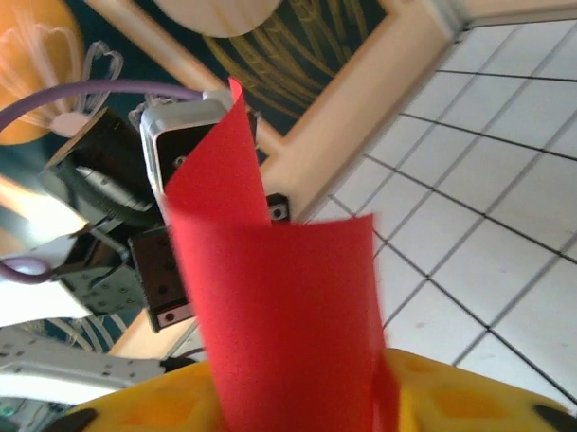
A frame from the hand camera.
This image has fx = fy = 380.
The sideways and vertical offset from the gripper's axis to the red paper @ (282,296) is 0.5 cm left and 3.7 cm up.
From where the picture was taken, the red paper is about 5.9 cm away.
